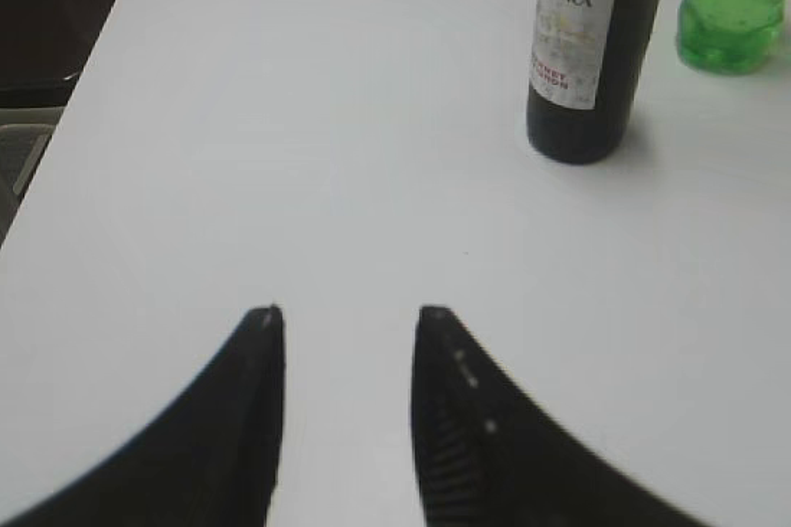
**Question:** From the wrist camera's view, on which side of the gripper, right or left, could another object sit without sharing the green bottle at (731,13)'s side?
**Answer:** Left

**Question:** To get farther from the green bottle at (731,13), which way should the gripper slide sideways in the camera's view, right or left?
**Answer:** Left

